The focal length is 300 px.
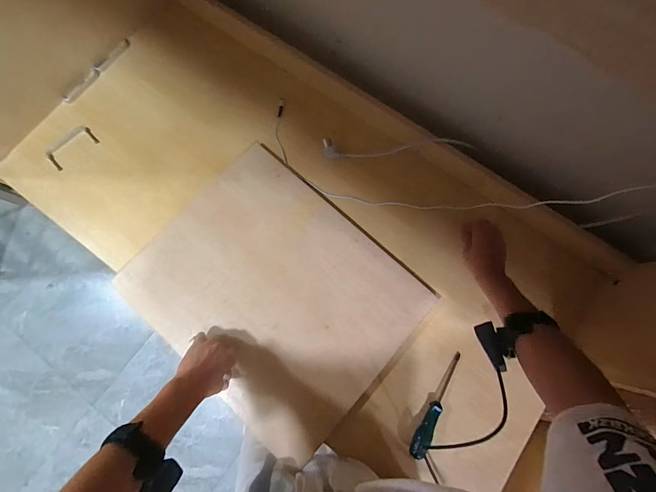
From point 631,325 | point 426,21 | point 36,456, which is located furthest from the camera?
point 36,456

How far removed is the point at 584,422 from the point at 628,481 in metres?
0.070

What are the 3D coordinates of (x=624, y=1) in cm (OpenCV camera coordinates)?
(41.6, -34.4, 42.8)

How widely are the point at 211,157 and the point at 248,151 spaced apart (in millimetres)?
79

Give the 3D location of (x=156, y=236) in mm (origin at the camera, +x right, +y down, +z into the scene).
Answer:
(-345, -20, 615)

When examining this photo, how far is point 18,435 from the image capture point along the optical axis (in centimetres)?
120.2

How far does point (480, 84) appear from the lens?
636 millimetres

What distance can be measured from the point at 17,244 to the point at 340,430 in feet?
5.363

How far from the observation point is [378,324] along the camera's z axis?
1.897ft

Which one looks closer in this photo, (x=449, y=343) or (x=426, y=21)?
(x=449, y=343)

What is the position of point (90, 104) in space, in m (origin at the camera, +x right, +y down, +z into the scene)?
(-0.537, -0.320, 0.688)

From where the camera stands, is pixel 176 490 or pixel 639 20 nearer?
pixel 639 20

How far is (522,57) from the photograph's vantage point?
566mm

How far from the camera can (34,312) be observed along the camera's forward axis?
4.210 ft

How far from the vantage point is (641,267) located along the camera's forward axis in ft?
1.757

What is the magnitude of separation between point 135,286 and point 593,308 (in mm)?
926

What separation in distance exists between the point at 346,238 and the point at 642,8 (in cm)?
53.0

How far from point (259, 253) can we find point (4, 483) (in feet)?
5.118

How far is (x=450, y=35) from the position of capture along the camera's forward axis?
645 mm

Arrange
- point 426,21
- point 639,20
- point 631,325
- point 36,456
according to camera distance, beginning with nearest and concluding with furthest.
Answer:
point 639,20
point 631,325
point 426,21
point 36,456

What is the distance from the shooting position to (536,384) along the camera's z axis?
402mm

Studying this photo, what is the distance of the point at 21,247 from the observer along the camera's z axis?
4.392 ft
